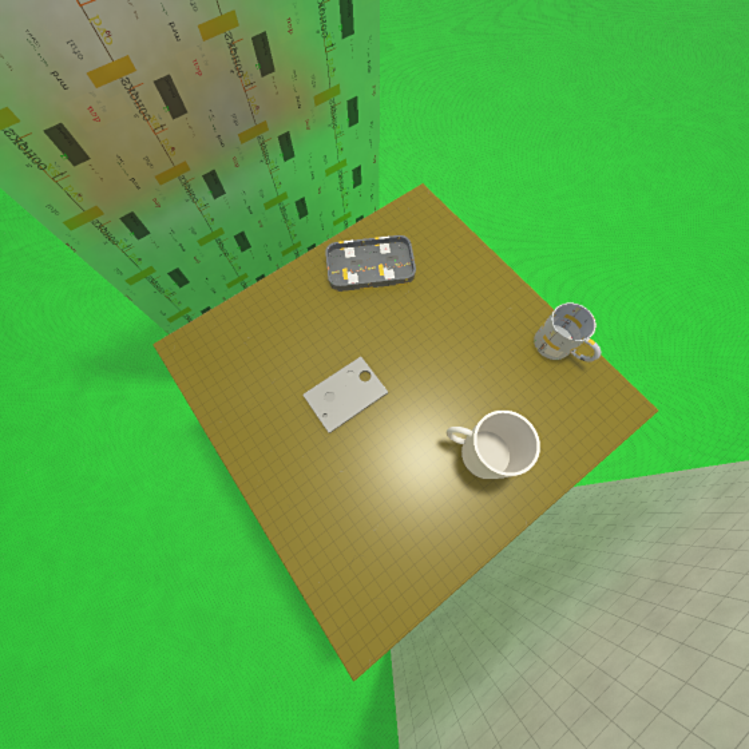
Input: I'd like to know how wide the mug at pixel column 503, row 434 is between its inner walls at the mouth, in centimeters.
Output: about 9.2 centimetres
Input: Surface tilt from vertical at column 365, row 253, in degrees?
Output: about 89°
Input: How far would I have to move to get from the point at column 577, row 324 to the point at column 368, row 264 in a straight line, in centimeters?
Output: about 43.9 centimetres
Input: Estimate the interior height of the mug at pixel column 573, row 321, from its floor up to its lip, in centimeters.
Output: about 8.0 centimetres
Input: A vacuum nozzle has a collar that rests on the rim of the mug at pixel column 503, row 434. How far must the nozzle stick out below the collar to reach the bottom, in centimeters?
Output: about 11.4 centimetres
